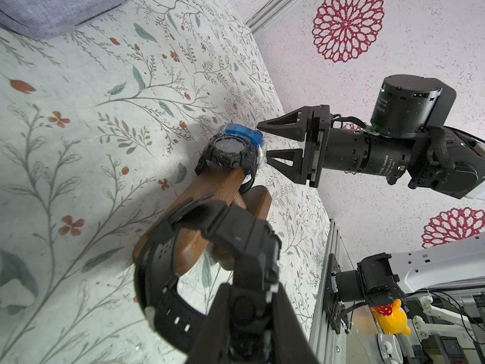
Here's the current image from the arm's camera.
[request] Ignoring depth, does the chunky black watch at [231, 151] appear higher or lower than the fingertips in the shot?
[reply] Higher.
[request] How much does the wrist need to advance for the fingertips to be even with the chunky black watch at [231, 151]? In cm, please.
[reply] About 15.0cm.
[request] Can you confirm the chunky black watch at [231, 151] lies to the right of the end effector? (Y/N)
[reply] N.
